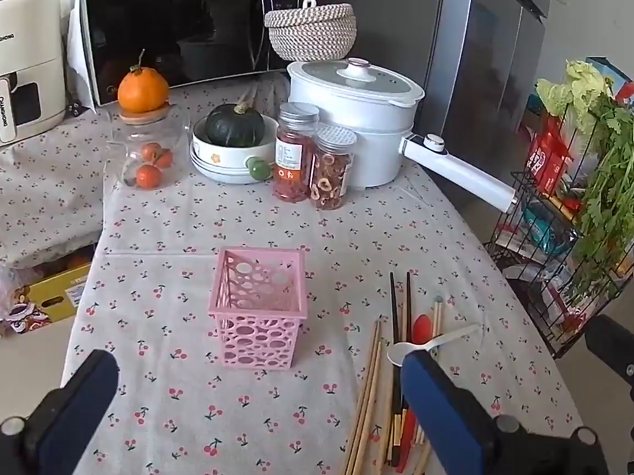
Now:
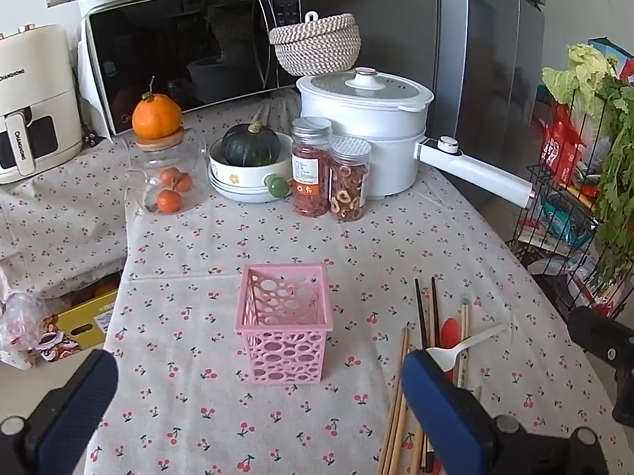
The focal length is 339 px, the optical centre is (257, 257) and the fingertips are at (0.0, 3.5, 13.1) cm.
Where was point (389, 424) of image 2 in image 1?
[356, 415]
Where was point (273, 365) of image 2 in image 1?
[243, 349]
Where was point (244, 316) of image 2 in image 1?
[218, 298]
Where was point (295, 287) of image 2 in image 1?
[271, 272]
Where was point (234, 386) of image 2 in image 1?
[204, 368]
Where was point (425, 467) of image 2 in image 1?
[391, 461]
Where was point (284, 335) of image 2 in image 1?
[258, 320]
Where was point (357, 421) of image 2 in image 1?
[325, 410]
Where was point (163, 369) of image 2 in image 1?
[133, 347]
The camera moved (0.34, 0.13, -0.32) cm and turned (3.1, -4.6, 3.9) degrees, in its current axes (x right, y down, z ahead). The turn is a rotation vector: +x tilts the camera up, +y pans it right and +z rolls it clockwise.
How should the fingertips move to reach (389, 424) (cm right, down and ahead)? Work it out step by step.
Match in image 1: (356, 415)
Lens distortion: too large to triangulate
Estimated depth ≈ 27.5 cm
Right of the camera ≈ 12.4 cm
Down from the camera ≈ 15.8 cm
From the fingertips = (right, down, depth) − fingertips = (12.4, 15.8, 27.5) − (0.0, 3.5, 13.1) = (12.4, 12.3, 14.4) cm
Between the fingers? no
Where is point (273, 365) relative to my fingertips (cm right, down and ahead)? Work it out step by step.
Match in image 1: (243, 349)
Lens distortion: small
Without the rotation = (243, 349) rotated by (-3.1, 4.6, -3.9) degrees = (277, 369)
Parallax in x = 277 − 273 = 4 px, too small to triangulate
Estimated depth ≈ 30.5 cm
Right of the camera ≈ 1.4 cm
Down from the camera ≈ 10.1 cm
From the fingertips = (right, down, depth) − fingertips = (1.4, 10.1, 30.5) − (0.0, 3.5, 13.1) = (1.4, 6.6, 17.4) cm
Between the fingers? no
